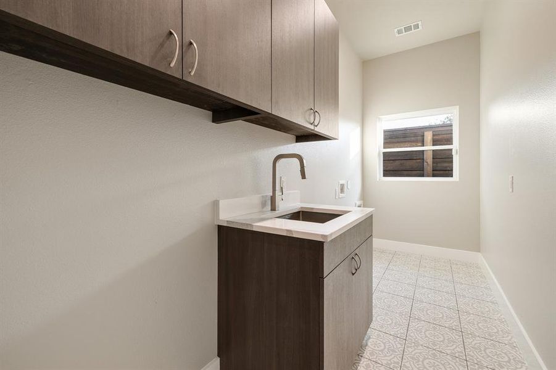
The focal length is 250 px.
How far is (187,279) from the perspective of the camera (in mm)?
1187

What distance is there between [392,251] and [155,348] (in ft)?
11.0

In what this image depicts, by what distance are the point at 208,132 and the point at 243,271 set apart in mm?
709

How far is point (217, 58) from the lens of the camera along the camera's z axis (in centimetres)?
85

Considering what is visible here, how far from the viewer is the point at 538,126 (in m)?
1.42

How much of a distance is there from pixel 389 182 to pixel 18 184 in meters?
3.77

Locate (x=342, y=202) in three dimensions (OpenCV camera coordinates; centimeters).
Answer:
(79, 22, 308)

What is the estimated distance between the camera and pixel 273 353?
1.13 m

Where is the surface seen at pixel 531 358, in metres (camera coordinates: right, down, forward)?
(1.47, 1.01, 1.46)

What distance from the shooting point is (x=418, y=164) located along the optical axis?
352 cm

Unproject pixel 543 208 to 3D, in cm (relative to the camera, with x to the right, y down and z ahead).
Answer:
(142, 13, 135)

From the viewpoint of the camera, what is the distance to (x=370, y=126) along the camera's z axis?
378 cm

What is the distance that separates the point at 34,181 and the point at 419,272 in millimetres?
3246

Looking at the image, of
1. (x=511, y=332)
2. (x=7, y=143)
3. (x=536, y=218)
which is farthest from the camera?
(x=511, y=332)

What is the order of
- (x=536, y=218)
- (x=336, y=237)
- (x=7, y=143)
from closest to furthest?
(x=7, y=143)
(x=336, y=237)
(x=536, y=218)

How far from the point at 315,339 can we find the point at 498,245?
7.27 ft

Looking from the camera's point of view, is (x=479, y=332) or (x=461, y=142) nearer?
(x=479, y=332)

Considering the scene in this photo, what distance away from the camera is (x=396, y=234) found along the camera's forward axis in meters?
3.63

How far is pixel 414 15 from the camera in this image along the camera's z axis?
8.86 ft

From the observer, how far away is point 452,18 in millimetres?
2791

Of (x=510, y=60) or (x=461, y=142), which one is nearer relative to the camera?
(x=510, y=60)

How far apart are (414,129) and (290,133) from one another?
2523mm

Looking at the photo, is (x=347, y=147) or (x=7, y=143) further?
(x=347, y=147)
